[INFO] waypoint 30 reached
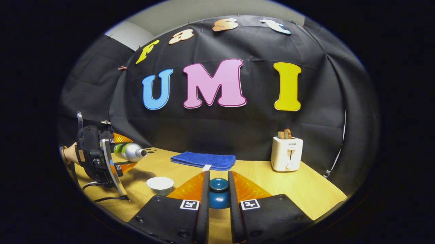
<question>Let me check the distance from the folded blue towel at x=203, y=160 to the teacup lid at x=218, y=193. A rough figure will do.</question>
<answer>53 centimeters</answer>
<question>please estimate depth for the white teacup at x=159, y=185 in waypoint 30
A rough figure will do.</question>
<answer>23 centimeters</answer>
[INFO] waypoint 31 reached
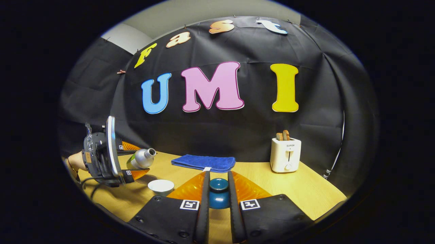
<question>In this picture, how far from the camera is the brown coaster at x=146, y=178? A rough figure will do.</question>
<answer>34 centimeters</answer>
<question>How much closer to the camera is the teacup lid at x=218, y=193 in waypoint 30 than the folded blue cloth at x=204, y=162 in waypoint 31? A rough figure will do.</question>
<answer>52 centimeters</answer>
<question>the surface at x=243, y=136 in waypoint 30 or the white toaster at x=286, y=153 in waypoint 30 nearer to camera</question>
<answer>The white toaster at x=286, y=153 in waypoint 30</answer>
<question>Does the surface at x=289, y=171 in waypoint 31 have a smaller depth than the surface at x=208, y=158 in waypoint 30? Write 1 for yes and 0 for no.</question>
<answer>1</answer>
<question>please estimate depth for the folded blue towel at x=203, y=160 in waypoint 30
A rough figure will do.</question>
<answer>59 centimeters</answer>
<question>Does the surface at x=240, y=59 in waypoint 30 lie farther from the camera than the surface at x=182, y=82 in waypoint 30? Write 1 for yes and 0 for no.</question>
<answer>0</answer>
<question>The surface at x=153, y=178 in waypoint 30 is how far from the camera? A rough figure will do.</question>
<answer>25 centimeters</answer>
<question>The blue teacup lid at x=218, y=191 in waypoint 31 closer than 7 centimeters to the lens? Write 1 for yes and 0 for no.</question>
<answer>0</answer>
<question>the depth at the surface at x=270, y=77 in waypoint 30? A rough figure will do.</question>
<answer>49 centimeters</answer>
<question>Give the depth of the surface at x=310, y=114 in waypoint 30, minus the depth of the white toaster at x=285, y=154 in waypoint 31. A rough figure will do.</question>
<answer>7 centimeters</answer>
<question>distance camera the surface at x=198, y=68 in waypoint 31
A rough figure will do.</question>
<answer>61 centimeters</answer>
